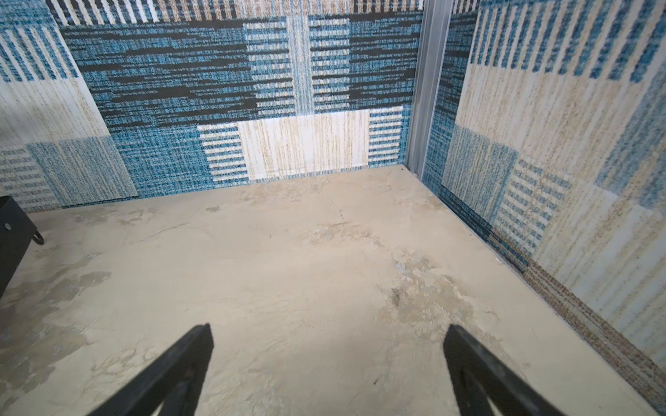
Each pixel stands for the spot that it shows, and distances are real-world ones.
the spot at column 547, row 219 to the spot at column 206, row 305 straight line: 0.397 meters.
Distance (the spot at column 235, row 57, the spot at column 235, row 326): 0.380 meters.
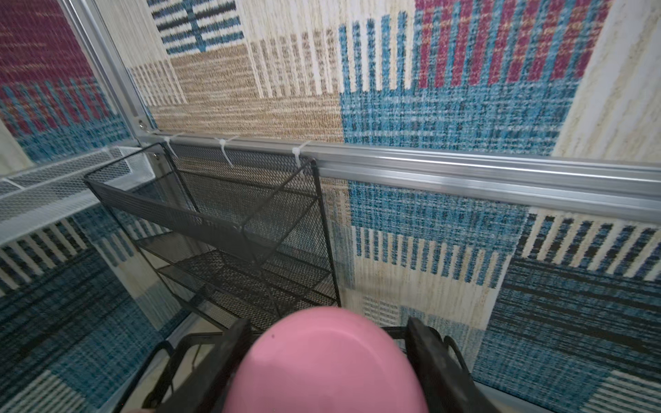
the spot at column 425, row 27 to the spot at column 312, row 332 straight line: 0.251 meters.
Distance (the spot at column 228, row 317, the spot at column 398, row 317): 0.363 meters.
